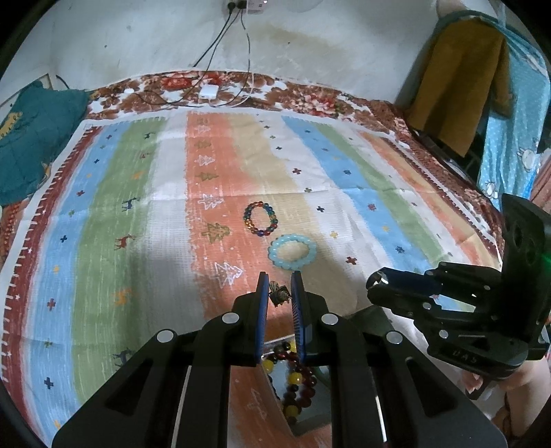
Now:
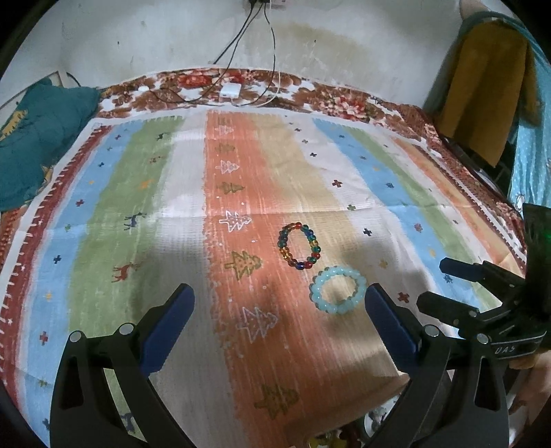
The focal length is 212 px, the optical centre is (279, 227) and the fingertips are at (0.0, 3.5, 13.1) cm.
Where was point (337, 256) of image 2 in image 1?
[292, 227]
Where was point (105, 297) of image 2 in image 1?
[108, 262]
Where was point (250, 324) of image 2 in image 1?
[220, 275]
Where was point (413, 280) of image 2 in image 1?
[361, 248]
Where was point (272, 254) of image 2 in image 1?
[239, 225]
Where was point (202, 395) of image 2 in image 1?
[183, 329]
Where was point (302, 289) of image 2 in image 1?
[262, 251]
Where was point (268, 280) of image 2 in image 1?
[235, 243]
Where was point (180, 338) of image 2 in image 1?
[167, 288]
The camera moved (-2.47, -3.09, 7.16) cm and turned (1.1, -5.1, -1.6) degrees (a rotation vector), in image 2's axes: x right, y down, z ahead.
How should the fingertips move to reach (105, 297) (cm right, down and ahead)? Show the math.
Same point in image 1: (108, 262)
Lens distortion: too large to triangulate
Estimated depth ≈ 16.4 cm
Right of the camera ≈ -19.1 cm
Down from the camera ≈ 7.7 cm
Offset = (right, down, depth) - fingertips = (-19.1, 7.7, 16.4) - (0.0, 3.5, 13.1) = (-19.1, 4.2, 3.3) cm
Between the fingers? no
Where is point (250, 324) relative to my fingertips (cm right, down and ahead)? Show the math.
Same point in image 1: (220, 275)
Lens distortion: too large to triangulate
Estimated depth ≈ 19.1 cm
Right of the camera ≈ -2.8 cm
Down from the camera ≈ 9.5 cm
Offset = (right, down, depth) - fingertips = (-2.8, 9.5, 19.1) - (0.0, 3.5, 13.1) = (-2.8, 6.0, 6.0) cm
Between the fingers? no
